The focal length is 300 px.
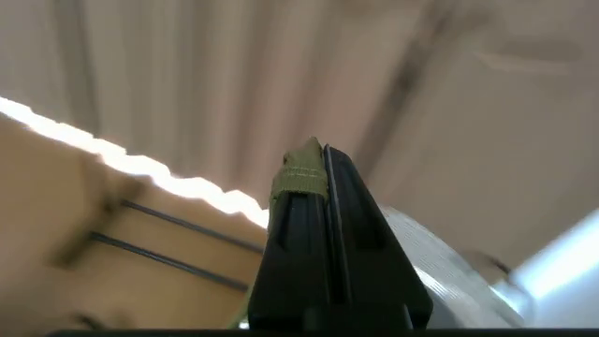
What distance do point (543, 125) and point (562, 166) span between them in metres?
0.167

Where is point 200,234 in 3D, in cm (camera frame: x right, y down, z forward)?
(-34.3, 23.4, 107.1)

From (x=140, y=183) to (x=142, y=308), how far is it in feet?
1.561

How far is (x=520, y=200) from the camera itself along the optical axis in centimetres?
100.0

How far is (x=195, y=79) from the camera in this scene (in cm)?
95.1

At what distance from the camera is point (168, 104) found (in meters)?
1.013

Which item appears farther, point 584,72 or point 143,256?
point 143,256

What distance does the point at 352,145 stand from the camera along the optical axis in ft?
3.263

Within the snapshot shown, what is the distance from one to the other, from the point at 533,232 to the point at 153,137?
138.7cm

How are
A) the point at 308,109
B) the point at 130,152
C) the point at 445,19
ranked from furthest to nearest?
the point at 130,152 > the point at 308,109 > the point at 445,19

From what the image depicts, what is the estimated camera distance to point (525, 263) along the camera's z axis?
1.092 m

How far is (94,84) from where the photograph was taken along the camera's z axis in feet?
3.425

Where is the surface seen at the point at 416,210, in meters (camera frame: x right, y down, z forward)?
(0.428, 0.153, 1.103)

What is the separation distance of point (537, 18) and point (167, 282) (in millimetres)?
1215

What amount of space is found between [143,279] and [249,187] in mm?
477

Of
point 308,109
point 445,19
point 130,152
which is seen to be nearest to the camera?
point 445,19

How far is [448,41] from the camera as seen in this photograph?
0.768 m

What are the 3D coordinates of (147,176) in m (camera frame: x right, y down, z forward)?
(-0.589, 0.033, 1.182)

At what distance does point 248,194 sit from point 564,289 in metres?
1.073

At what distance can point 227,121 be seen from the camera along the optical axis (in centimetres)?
101.5

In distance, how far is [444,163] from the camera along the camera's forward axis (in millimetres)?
965

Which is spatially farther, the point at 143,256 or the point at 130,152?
the point at 130,152
